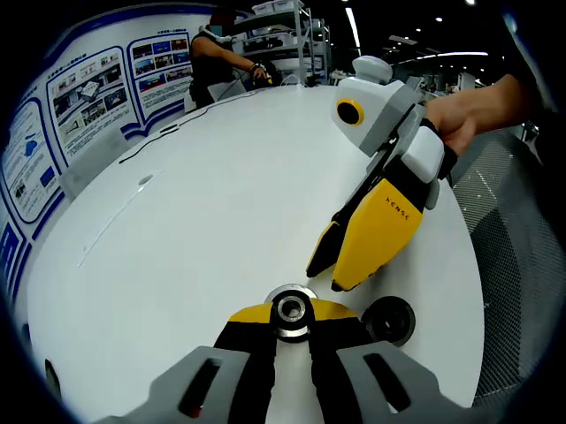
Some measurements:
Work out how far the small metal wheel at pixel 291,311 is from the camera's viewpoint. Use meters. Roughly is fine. 0.13 meters.
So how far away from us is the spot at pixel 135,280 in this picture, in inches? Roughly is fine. 6 inches.
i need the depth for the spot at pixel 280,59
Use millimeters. 2368 millimeters.
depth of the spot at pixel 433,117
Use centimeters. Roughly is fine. 10 centimeters.
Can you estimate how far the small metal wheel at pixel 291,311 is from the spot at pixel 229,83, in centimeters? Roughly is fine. 158 centimeters.
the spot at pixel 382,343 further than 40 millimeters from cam Yep.
